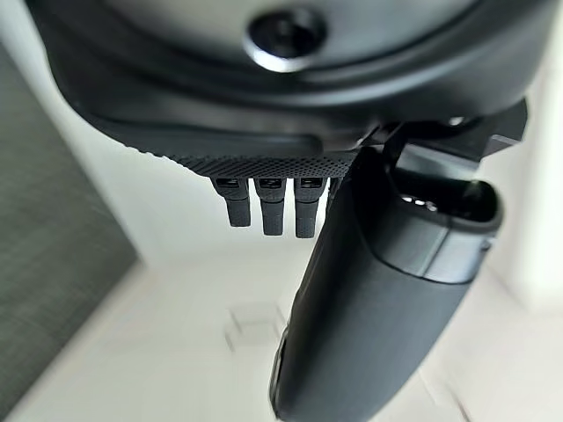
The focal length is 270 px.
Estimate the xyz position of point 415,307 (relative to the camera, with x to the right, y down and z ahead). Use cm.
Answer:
(3.0, 2.1, 6.5)

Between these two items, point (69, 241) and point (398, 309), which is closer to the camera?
point (398, 309)

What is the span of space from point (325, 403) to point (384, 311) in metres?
0.050

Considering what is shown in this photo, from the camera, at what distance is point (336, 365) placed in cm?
8.6

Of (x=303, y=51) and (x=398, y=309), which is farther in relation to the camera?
(x=398, y=309)

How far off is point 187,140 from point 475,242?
65 millimetres

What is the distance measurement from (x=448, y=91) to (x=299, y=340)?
8.3 centimetres

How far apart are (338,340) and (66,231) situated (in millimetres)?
1018

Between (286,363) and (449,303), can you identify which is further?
(286,363)

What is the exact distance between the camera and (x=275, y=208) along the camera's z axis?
0.528 ft

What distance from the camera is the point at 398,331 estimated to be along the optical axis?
0.238 ft

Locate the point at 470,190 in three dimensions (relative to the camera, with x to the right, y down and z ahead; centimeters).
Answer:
(4.0, -0.7, 6.0)

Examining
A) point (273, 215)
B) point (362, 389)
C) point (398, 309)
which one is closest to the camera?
point (398, 309)

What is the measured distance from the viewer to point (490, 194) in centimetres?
6.0

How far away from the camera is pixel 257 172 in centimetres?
9.6

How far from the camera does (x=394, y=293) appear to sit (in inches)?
2.56

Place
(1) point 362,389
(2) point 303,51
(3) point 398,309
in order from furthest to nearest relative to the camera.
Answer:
(1) point 362,389 → (3) point 398,309 → (2) point 303,51

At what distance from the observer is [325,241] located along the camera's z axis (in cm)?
7.6

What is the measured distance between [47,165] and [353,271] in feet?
3.525

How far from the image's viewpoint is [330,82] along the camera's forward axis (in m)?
0.048

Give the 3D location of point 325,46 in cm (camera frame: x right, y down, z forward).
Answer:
(0.5, -2.9, 4.5)

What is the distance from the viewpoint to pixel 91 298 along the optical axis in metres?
0.845
